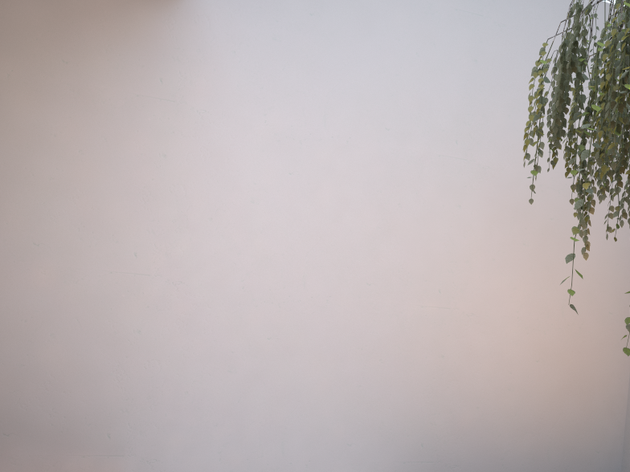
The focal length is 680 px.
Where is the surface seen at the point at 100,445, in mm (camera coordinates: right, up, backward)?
(-970, -1010, -3534)

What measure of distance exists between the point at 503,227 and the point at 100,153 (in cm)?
211

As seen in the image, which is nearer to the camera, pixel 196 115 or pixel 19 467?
pixel 19 467

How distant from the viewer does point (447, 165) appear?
154 inches

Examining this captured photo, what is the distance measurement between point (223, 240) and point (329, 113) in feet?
2.88

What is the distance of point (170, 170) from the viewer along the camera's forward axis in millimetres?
3741

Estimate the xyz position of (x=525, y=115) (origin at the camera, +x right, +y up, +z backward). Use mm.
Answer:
(1239, 748, -4025)

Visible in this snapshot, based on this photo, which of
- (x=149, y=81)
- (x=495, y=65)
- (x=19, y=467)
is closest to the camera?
(x=19, y=467)

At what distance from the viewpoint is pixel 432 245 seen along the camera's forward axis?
12.6 feet

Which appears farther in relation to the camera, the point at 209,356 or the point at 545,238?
the point at 545,238

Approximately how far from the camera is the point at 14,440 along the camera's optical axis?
3502 mm

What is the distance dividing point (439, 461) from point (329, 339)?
945mm

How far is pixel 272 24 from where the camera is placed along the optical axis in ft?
12.8

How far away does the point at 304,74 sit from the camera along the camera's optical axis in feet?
12.8

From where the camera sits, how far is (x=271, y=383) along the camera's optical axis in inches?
144

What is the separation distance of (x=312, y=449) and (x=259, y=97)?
188 cm

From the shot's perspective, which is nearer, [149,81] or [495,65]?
[149,81]

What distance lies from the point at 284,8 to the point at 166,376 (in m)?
2.00

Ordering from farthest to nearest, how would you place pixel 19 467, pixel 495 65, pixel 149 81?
pixel 495 65 → pixel 149 81 → pixel 19 467

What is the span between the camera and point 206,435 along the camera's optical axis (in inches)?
141

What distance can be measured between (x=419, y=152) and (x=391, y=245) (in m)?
0.56

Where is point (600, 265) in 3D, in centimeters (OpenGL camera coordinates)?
(175, -16, -396)

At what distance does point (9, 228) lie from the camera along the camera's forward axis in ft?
11.9
